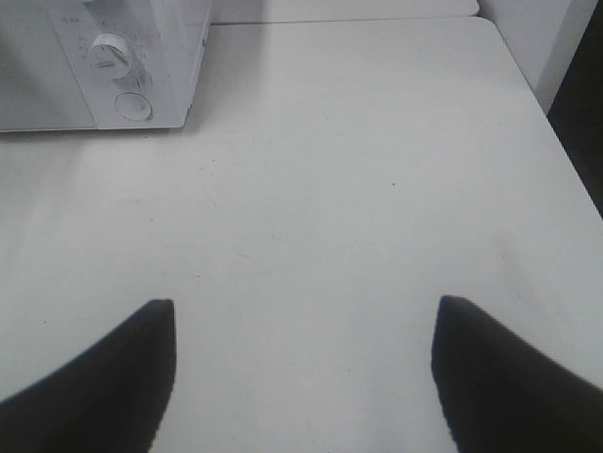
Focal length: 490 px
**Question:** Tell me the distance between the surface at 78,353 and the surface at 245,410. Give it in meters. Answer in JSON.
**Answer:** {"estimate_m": 0.138}

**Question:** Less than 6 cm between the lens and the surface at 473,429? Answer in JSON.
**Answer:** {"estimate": false}

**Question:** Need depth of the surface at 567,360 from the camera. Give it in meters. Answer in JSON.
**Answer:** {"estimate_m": 0.368}

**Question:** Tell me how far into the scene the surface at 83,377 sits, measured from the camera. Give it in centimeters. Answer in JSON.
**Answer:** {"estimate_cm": 8.2}

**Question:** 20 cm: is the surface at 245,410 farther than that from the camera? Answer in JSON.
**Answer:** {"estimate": true}

